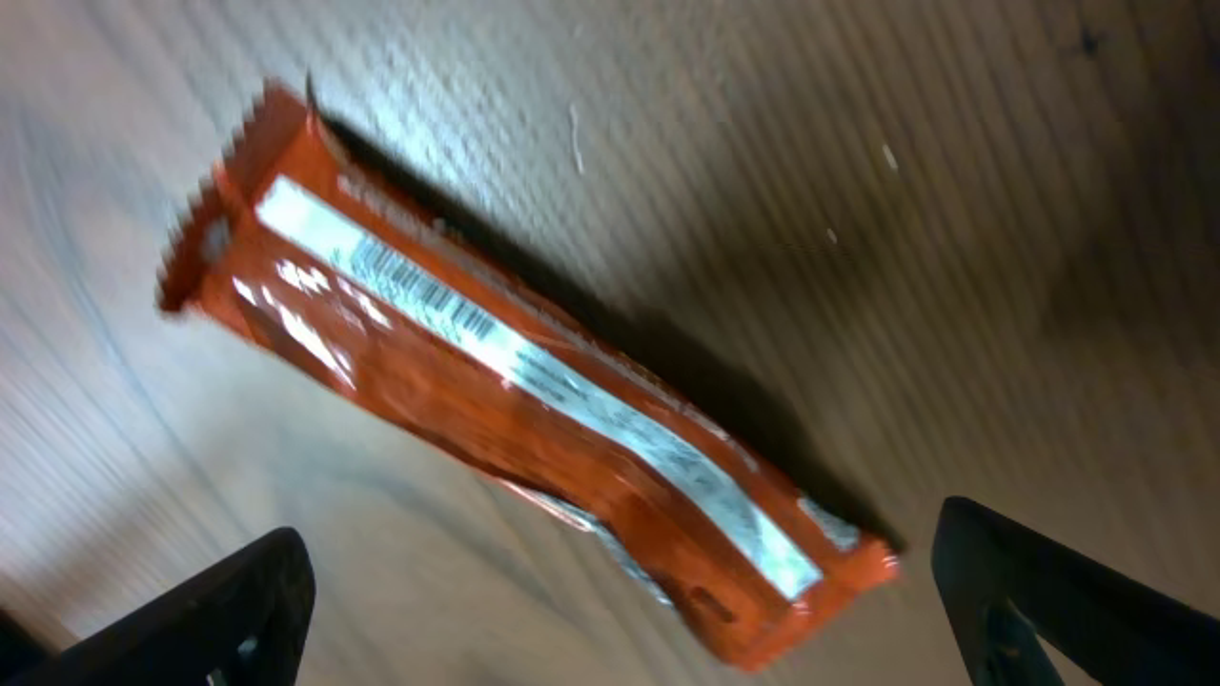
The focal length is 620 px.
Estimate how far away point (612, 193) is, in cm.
13.1
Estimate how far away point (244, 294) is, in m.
0.128
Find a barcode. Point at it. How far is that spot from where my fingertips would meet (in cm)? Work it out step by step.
Where the fingertips would meet: at (603, 567), depth ≈ 9.5 cm
Barcode: at (391, 275), depth ≈ 12.6 cm
Ahead = object depth - fingertip depth = 12.6 - 9.5 = 3.1 cm
Right of the fingertips ≈ -4.3 cm
Down from the fingertips ≈ -4.8 cm
Distance = √(ahead² + right² + down²) = √(3.1² + (-4.3)² + (-4.8)²) = 7.2 cm
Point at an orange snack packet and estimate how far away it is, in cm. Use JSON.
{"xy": [311, 258], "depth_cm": 12.6}
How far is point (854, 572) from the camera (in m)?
0.145
